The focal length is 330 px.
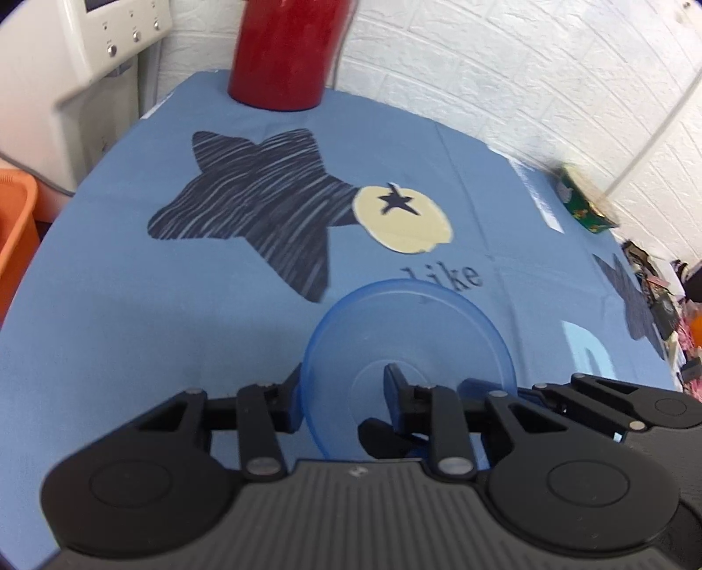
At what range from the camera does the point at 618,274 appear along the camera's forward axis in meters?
0.46

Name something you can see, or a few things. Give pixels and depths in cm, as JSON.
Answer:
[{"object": "translucent blue bowl", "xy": [407, 333], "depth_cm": 16.9}, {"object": "green box", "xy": [583, 202], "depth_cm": 47.2}, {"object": "blue tablecloth", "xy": [131, 307], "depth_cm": 17.5}]

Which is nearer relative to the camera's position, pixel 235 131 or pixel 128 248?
pixel 128 248

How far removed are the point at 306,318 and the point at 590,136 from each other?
2.168 feet

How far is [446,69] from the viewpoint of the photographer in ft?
1.38

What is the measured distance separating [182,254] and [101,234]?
0.08m

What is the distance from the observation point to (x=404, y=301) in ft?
0.52

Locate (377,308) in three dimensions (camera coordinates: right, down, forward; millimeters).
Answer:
(7, 8, 153)

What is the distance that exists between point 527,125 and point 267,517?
652 millimetres

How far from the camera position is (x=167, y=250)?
0.675 ft

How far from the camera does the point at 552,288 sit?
34.4 cm

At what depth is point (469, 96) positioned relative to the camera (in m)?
0.46

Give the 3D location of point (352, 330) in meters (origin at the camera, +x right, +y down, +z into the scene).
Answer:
(-0.005, 0.018, 0.147)

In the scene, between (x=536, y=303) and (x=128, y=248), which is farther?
(x=536, y=303)

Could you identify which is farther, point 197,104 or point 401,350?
point 197,104

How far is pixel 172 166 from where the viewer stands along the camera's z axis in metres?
0.25

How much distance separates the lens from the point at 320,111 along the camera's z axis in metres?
0.39

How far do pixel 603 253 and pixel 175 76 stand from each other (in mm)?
812
